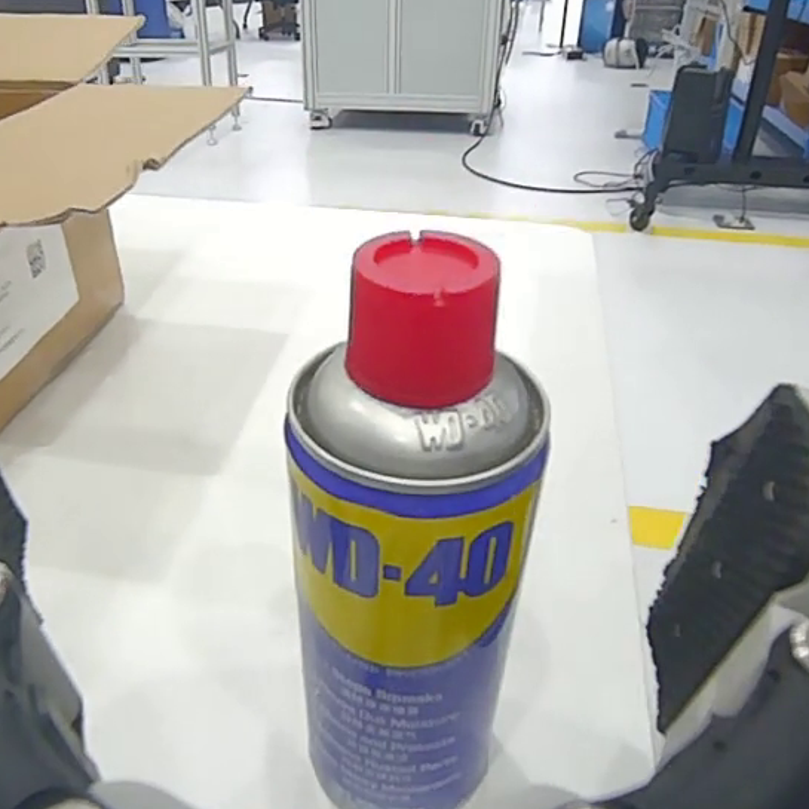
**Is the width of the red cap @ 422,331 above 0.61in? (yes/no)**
yes

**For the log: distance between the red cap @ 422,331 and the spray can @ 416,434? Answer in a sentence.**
The distance is about 0.9in.

